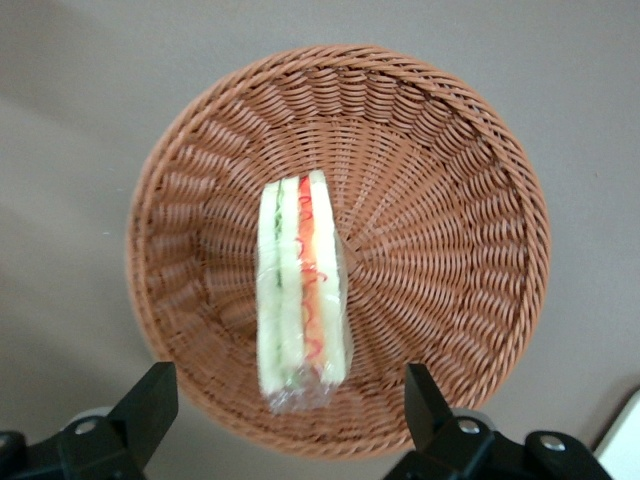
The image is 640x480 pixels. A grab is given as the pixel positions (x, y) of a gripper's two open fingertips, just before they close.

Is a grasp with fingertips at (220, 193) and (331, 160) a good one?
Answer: No

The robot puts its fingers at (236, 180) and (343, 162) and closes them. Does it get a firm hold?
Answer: No

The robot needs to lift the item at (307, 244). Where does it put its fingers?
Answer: [[230, 324], [379, 312]]

